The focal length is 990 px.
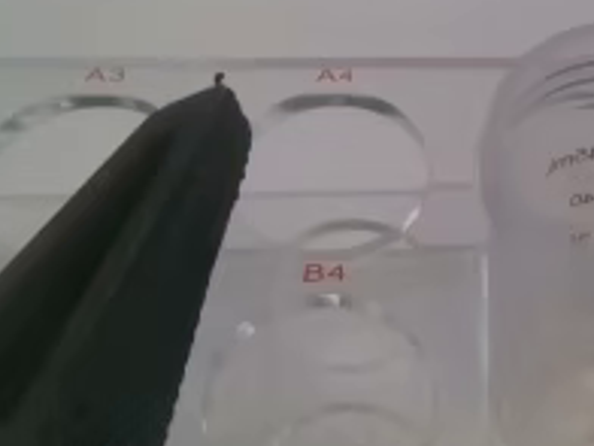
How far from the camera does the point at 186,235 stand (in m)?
0.111

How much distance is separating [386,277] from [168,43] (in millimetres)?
112

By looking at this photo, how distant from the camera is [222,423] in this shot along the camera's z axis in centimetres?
18.3

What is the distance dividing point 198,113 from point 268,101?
44 mm

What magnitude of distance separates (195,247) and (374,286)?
2.33 inches

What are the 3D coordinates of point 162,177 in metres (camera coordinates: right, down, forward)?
(-0.013, -0.005, 0.108)

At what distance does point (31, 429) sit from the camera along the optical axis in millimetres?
83

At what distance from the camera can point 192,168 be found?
11.1 cm

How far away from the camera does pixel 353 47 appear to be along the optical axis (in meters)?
0.249

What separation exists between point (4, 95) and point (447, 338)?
8.2cm

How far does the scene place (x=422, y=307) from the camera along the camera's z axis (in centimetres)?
17.3

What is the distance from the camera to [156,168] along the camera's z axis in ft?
0.358

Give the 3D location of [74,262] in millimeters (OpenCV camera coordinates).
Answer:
(-20, 3, 98)

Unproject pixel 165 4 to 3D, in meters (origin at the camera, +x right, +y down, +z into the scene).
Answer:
(-0.032, -0.055, 0.260)

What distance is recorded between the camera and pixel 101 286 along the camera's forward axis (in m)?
0.095

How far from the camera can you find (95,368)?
91mm
